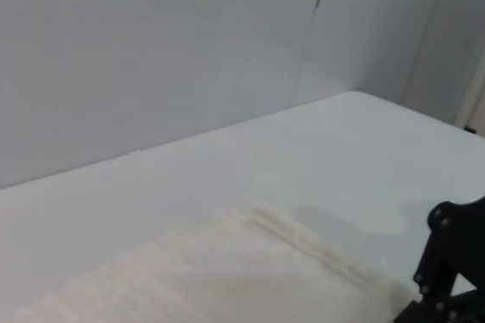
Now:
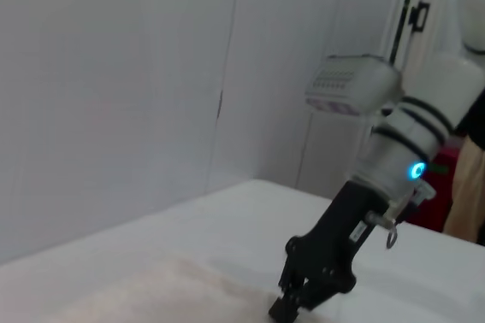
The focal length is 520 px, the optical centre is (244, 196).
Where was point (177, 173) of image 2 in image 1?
[259, 77]
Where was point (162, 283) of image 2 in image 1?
[231, 246]
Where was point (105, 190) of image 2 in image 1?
[160, 98]
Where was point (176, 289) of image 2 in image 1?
[251, 258]
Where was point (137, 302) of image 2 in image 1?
[192, 277]
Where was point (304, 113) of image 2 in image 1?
[429, 4]
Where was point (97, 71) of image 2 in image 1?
out of view
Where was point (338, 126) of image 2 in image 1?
[463, 26]
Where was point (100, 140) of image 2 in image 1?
[154, 23]
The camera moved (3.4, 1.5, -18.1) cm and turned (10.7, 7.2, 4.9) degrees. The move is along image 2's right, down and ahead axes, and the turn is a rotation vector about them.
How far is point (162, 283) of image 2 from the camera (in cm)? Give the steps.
In image 1: (231, 246)
Lens distortion: small
Without the rotation = (231, 246) rotated by (-10.7, -7.2, -4.9) degrees = (172, 352)
Shift in y = 352 - 283 = 69 px
Pixels from centre = 352 - 196 = 156 px
Depth = (focal length · move down - pixels from centre · move ahead) / shift = (520 · 1.5 - 156 · (-18.1)) / 69 = (780 - (-2823.6)) / 69 = 3603.6 / 69 = 52.2 cm
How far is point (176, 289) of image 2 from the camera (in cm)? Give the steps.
In image 1: (251, 258)
Lens distortion: small
Without the rotation = (251, 258) rotated by (-10.7, -7.2, -4.9) degrees = (194, 363)
Shift in y = 363 - 289 = 74 px
Pixels from centre = 363 - 196 = 167 px
Depth = (focal length · move down - pixels from centre · move ahead) / shift = (520 · 1.5 - 167 · (-18.1)) / 74 = (780 - (-3022.7)) / 74 = 3802.7 / 74 = 51.4 cm
